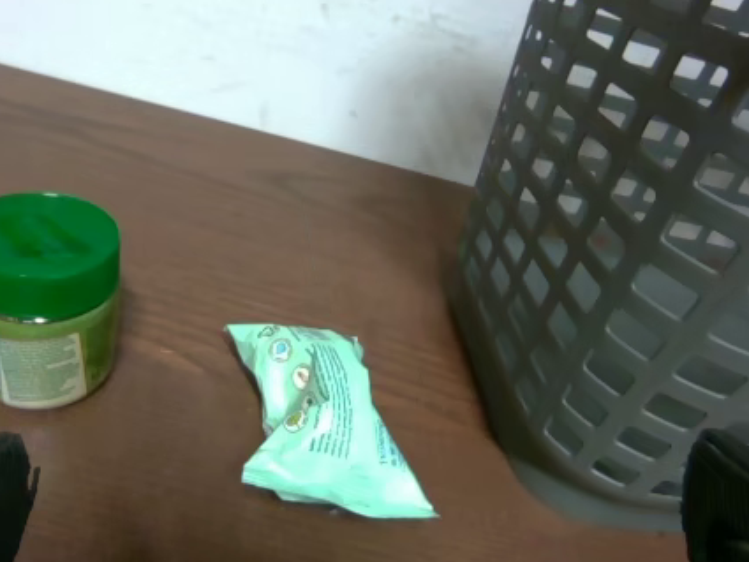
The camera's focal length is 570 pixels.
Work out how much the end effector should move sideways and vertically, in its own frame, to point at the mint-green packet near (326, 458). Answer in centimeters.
0.9 centimeters right, 10.7 centimeters down.
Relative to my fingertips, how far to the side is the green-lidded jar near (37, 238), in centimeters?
11.4 centimeters left.
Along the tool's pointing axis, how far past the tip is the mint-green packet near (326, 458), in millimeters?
109 millimeters.
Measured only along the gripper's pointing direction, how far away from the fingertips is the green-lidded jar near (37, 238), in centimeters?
15.2 centimeters.
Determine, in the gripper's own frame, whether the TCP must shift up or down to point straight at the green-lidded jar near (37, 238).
Down.
